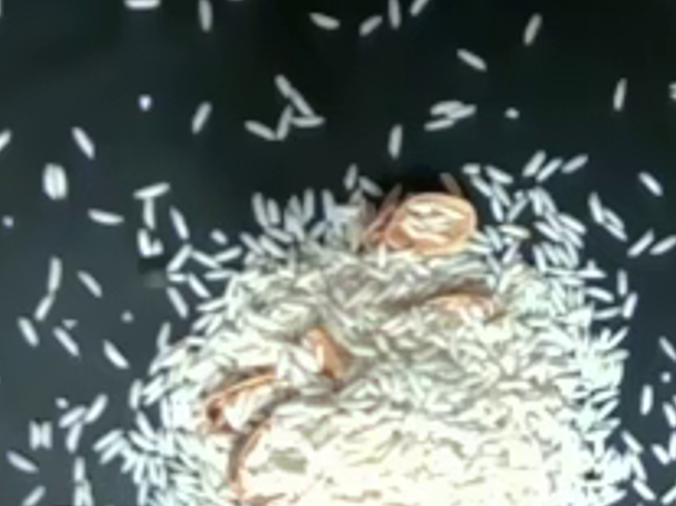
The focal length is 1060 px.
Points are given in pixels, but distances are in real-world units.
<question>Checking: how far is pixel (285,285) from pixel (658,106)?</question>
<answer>90 millimeters.</answer>
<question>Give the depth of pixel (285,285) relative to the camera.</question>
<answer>226 millimeters.</answer>
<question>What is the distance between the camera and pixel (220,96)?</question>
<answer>225 millimeters.</answer>
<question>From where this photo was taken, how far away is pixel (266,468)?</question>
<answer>225 millimeters.</answer>
